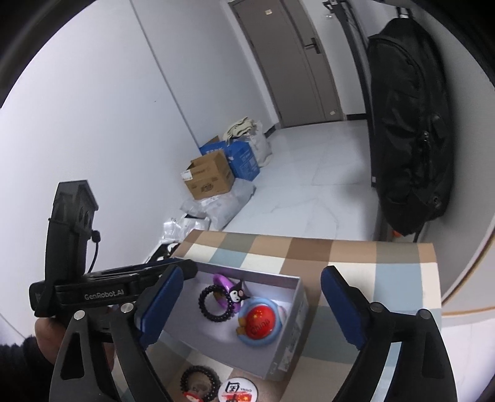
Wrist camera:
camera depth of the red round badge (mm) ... 189
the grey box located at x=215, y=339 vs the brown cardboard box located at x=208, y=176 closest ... grey box
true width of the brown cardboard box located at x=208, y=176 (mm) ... 290
